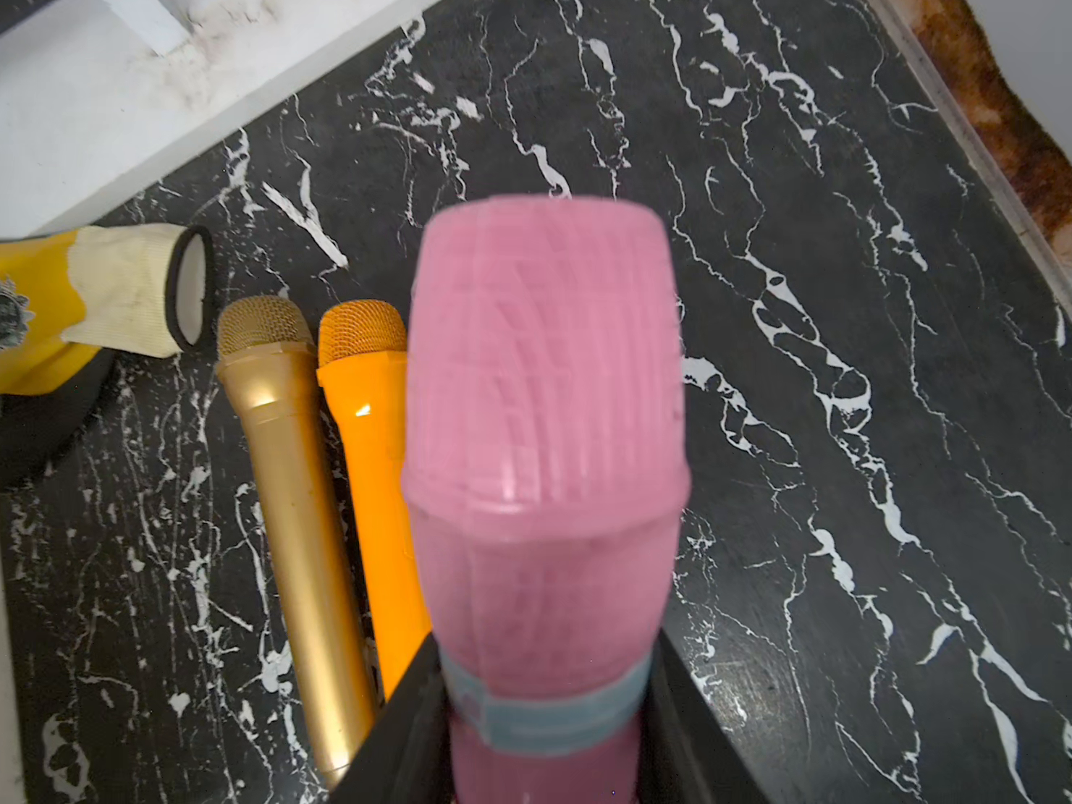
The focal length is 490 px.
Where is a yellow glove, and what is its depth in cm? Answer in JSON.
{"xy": [21, 310], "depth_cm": 28.4}
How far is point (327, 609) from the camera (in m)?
0.23
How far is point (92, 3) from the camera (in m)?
0.33
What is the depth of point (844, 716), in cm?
22.0
